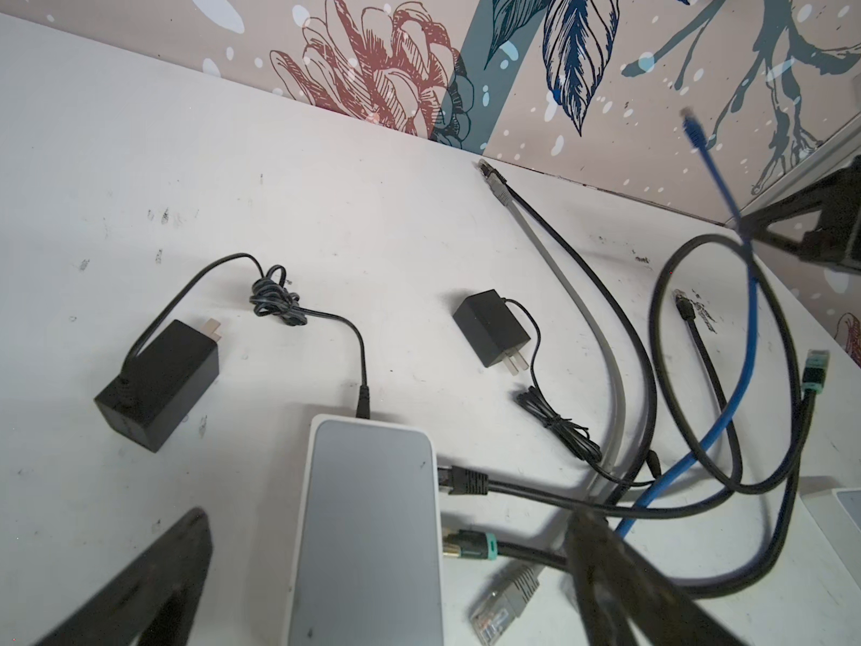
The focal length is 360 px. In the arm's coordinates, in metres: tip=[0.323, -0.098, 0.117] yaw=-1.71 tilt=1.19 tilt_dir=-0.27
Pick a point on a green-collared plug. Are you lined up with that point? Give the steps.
Green-collared plug: pixel (466, 545)
Going straight down, the gripper lands at: (310, 578)
Offset right in the picture: about 0.078 m
Offset up in the picture: about 0.014 m
Picture right, in the arm's axes = (cos(yaw), sin(yaw)) = (cos(-1.71), sin(-1.71)) = (-0.139, -0.990)
Picture up, in the arm's axes = (-sin(yaw), cos(yaw)) = (0.990, -0.139)
Move = offset right * picture right + offset up * picture up = 0.078 * (-0.139, -0.990) + 0.014 * (0.990, -0.139) = (0.003, -0.079) m
Target = tip + move = (0.323, -0.098) + (0.003, -0.079) = (0.326, -0.177) m
Length of the move = sqrt(0.003^2 + (-0.079)^2) = 0.079 m
Lined up (within 0.02 m)? 0.079 >= 0.02, so no
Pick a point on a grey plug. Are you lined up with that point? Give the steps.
Grey plug: pixel (502, 601)
Going straight down, the gripper lands at: (310, 578)
Offset right in the picture: about 0.103 m
Offset up in the picture: about -0.007 m
Picture right, in the arm's axes = (cos(yaw), sin(yaw)) = (cos(-1.71), sin(-1.71)) = (-0.139, -0.990)
Picture up, in the arm's axes = (-sin(yaw), cos(yaw)) = (0.990, -0.139)
Move = offset right * picture right + offset up * picture up = 0.103 * (-0.139, -0.990) + (-0.007) * (0.990, -0.139) = (-0.021, -0.101) m
Target = tip + move = (0.323, -0.098) + (-0.021, -0.101) = (0.302, -0.199) m
Length of the move = sqrt((-0.021)^2 + (-0.101)^2) = 0.103 m
Lined up (within 0.02 m)? 0.103 >= 0.02, so no
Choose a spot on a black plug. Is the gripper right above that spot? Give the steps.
Black plug: pixel (464, 482)
Going straight down, the gripper lands at: (310, 578)
Offset right in the picture: about 0.081 m
Offset up in the picture: about 0.044 m
Picture right, in the arm's axes = (cos(yaw), sin(yaw)) = (cos(-1.71), sin(-1.71)) = (-0.139, -0.990)
Picture up, in the arm's axes = (-sin(yaw), cos(yaw)) = (0.990, -0.139)
Move = offset right * picture right + offset up * picture up = 0.081 * (-0.139, -0.990) + 0.044 * (0.990, -0.139) = (0.032, -0.086) m
Target = tip + move = (0.323, -0.098) + (0.032, -0.086) = (0.355, -0.184) m
Length of the move = sqrt(0.032^2 + (-0.086)^2) = 0.092 m
Lined up (within 0.02 m)? 0.092 >= 0.02, so no
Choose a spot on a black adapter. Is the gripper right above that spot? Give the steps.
Black adapter: pixel (160, 383)
Going straight down, the gripper lands at: (310, 578)
Offset right in the picture: about -0.083 m
Offset up in the picture: about 0.064 m
Picture right, in the arm's axes = (cos(yaw), sin(yaw)) = (cos(-1.71), sin(-1.71)) = (-0.139, -0.990)
Picture up, in the arm's axes = (-sin(yaw), cos(yaw)) = (0.990, -0.139)
Move = offset right * picture right + offset up * picture up = -0.083 * (-0.139, -0.990) + 0.064 * (0.990, -0.139) = (0.075, 0.073) m
Target = tip + move = (0.323, -0.098) + (0.075, 0.073) = (0.398, -0.025) m
Length of the move = sqrt(0.075^2 + 0.073^2) = 0.105 m
Lined up (within 0.02 m)? 0.105 >= 0.02, so no
